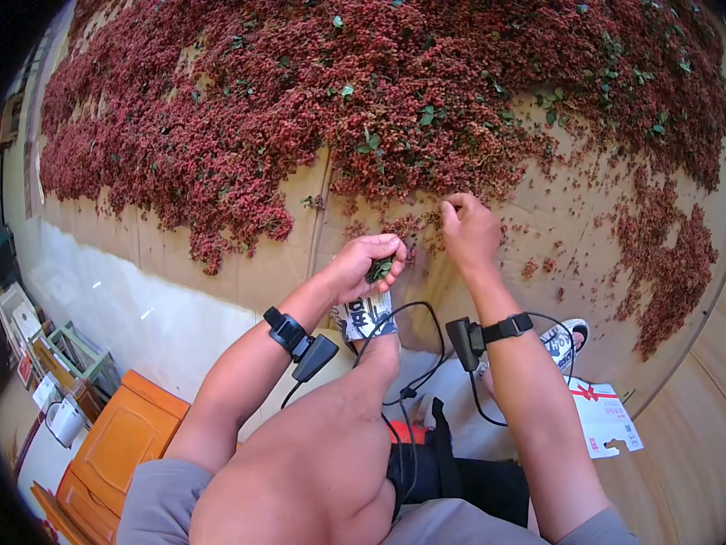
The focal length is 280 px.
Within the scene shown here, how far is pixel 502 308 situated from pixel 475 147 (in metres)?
0.245

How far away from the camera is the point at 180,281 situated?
57.4 centimetres

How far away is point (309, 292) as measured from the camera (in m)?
0.361

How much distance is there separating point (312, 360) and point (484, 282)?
240 millimetres

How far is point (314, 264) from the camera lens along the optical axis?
493mm

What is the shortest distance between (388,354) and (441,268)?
0.179 meters

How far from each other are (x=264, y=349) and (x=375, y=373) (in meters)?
0.166

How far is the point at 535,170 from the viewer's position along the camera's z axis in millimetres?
384

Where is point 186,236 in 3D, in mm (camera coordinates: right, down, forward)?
(-394, -82, 530)

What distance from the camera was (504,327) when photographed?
0.978ft

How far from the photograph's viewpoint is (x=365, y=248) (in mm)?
367

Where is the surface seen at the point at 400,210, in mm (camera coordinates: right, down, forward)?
(62, -104, 457)

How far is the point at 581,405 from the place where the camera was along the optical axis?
0.488 metres

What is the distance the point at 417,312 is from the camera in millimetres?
528

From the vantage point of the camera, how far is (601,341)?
20.14 inches

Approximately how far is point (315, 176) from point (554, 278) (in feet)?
1.601

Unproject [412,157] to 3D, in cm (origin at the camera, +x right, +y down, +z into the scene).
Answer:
(7.1, -17.2, 38.7)

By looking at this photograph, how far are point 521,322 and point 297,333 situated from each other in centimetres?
28.0
